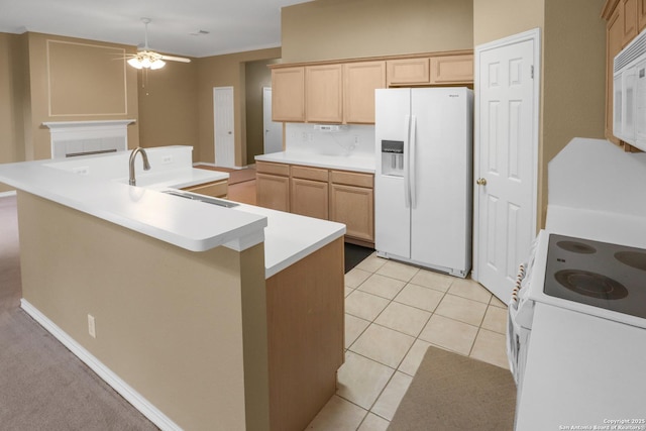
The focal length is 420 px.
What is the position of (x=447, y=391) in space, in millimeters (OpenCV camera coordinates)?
(675, 951, 2250)

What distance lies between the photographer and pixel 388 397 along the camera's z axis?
2207mm

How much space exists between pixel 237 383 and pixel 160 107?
362 inches

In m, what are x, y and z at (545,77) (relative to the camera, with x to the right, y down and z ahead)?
(1.42, -0.88, 2.66)

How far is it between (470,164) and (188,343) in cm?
285

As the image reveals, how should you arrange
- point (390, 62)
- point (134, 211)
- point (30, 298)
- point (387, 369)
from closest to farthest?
point (134, 211) → point (387, 369) → point (30, 298) → point (390, 62)

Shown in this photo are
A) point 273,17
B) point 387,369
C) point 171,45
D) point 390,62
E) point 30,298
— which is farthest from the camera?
point 171,45

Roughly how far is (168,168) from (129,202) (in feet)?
8.02

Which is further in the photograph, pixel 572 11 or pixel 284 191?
pixel 284 191

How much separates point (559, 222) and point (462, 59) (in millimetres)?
2506

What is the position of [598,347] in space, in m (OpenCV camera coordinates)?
(0.68, 0.33, 1.03)

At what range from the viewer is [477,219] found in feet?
11.7

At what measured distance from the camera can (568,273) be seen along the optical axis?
4.98 feet

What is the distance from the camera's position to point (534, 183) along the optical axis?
2830mm

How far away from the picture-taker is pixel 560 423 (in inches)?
30.5

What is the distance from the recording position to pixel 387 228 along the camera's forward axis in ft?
13.6

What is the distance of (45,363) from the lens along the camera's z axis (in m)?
2.43

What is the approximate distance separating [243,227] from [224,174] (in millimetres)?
2728

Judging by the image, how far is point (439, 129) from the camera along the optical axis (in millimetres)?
3643

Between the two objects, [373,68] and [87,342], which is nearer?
[87,342]

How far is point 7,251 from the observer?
14.4 ft

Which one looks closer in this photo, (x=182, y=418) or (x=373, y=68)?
(x=182, y=418)

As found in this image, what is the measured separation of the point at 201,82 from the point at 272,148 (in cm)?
232
